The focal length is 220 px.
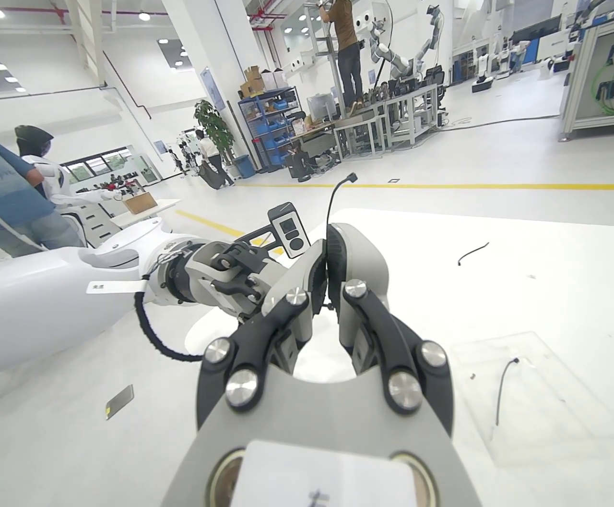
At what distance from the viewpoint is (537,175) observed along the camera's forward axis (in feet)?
6.235

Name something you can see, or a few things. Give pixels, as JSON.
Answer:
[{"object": "thin black plastic zip tie", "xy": [330, 206]}]

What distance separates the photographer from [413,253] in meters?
0.472

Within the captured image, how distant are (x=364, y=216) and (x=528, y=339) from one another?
478 millimetres

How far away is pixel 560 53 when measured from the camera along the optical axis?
424.9 cm

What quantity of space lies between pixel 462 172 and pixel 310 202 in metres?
1.792

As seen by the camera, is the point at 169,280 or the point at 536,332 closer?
the point at 169,280

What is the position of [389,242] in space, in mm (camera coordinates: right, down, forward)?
(159, 13, 535)

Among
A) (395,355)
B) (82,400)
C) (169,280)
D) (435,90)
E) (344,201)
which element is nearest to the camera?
(395,355)

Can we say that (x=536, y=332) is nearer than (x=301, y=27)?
Yes

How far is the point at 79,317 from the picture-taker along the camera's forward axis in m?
0.181

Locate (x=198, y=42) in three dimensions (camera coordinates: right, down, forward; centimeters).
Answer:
(-228.3, -349.5, 385.6)

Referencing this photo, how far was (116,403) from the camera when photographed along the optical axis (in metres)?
1.050

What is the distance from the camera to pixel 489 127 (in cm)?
341.9

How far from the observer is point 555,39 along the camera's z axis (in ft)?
13.842

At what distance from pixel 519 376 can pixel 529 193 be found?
213.6cm

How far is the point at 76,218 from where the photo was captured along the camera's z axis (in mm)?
1951

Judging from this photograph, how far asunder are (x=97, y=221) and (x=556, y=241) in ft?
12.188
